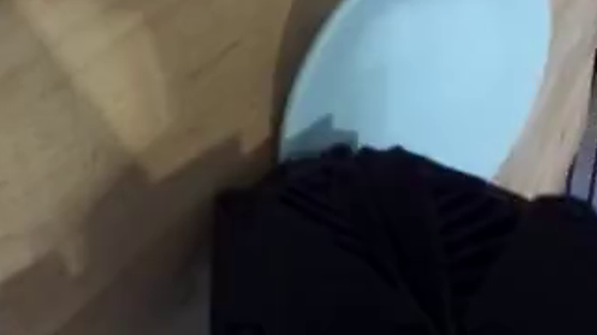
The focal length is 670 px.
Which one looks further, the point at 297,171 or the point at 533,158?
the point at 533,158

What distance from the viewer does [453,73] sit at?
20.9 centimetres

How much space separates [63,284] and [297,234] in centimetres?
5.2

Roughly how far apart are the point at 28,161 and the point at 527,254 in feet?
0.350

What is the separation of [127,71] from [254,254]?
48mm

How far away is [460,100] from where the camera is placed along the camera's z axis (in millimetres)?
214

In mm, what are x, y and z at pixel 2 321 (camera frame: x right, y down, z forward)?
(-53, 28, 117)

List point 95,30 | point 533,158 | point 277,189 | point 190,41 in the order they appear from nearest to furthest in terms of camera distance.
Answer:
point 95,30 < point 190,41 < point 277,189 < point 533,158

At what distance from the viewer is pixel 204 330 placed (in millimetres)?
180

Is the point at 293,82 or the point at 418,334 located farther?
the point at 293,82

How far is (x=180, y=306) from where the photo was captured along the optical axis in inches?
6.56

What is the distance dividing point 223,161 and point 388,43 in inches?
2.39

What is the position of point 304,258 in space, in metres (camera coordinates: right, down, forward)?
(0.001, 0.019, 0.147)

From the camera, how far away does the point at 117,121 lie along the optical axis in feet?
0.434

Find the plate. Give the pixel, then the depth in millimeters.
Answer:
(423, 50), 201 millimeters

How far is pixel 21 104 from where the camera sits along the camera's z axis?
0.359 feet

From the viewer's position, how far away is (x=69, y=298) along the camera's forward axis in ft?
0.429

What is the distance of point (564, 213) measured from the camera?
0.170 meters
